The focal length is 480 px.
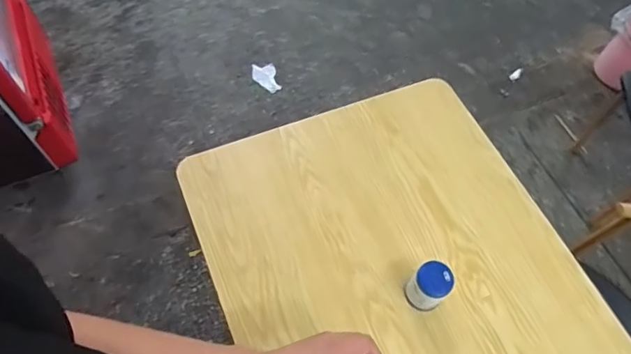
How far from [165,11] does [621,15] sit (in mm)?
1718

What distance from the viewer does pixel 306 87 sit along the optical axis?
1.85 m

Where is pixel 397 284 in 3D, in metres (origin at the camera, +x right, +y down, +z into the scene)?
(0.137, 0.181, 0.812)

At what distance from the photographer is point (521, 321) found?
783 mm

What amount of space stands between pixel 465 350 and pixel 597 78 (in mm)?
1519

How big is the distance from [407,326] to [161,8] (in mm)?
1628

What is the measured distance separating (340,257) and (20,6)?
123.6cm

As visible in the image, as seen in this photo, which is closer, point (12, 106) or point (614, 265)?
point (12, 106)

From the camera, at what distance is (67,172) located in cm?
155.6

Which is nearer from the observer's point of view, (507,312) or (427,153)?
(507,312)

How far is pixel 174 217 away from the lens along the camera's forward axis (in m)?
1.53

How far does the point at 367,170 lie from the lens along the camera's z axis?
894mm

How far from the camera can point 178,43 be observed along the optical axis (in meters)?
1.86

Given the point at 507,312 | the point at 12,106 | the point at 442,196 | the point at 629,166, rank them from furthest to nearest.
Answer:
1. the point at 629,166
2. the point at 12,106
3. the point at 442,196
4. the point at 507,312

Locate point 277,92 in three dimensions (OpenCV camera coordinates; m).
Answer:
(-0.143, -0.319, 1.822)

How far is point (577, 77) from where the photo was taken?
1.93m

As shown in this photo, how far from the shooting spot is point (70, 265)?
142.7 centimetres

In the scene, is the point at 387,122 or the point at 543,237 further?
the point at 387,122

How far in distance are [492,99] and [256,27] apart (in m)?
0.95

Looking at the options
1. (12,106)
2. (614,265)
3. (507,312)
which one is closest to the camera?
(507,312)

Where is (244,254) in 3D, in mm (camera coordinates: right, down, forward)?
(-120, 132, 819)

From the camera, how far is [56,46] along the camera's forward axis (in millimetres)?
1684

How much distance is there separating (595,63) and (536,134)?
0.36 metres
